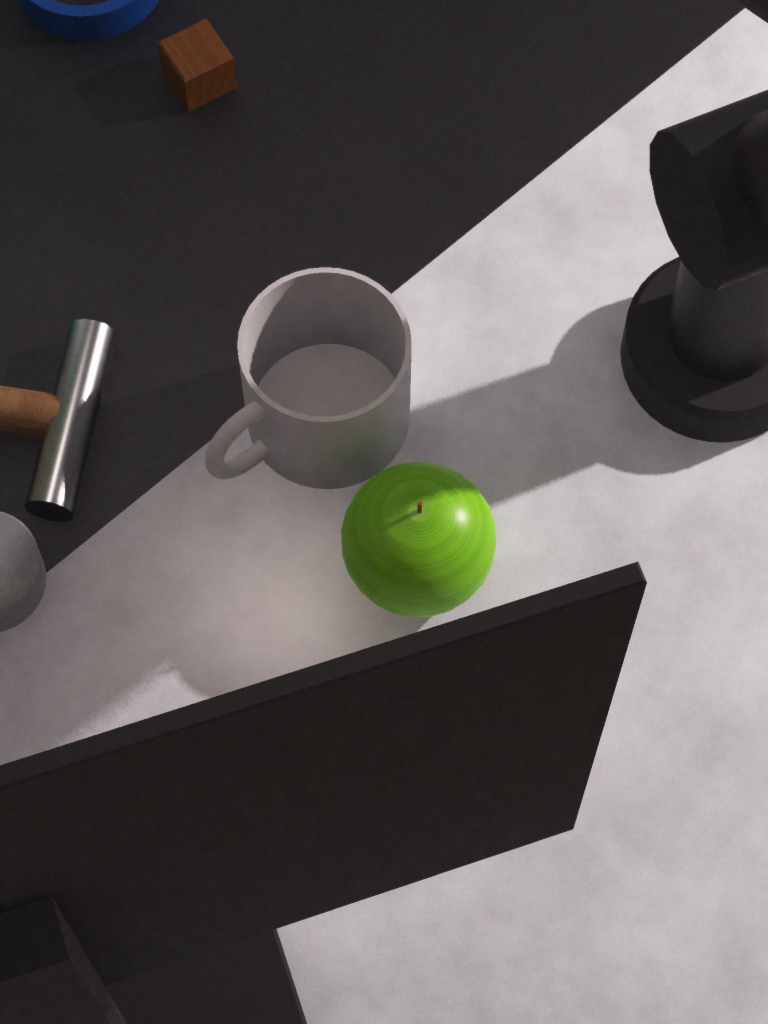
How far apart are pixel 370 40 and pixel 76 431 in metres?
0.313

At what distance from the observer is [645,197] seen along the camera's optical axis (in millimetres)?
1262

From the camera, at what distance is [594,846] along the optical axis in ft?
3.645

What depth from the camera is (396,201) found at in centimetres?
126.1

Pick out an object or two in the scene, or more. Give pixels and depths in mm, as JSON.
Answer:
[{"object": "cube", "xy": [197, 64], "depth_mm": 1259}]

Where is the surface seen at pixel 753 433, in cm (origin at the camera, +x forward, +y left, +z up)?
(119.3, -20.1, 4.3)

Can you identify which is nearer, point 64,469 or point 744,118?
point 744,118

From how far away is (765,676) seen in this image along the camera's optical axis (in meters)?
1.147

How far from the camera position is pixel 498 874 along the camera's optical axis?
1105 mm

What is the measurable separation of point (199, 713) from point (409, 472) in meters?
0.428

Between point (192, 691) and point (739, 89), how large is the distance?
1.590ft

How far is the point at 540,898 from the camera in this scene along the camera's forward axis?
3.610ft

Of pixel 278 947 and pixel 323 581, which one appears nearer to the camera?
pixel 278 947

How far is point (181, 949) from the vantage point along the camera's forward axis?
96.5 centimetres

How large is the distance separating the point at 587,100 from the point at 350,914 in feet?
1.645

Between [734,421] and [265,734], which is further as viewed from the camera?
[734,421]

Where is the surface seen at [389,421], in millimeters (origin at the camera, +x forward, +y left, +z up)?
(1146, -3, 47)

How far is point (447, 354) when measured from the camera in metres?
1.222
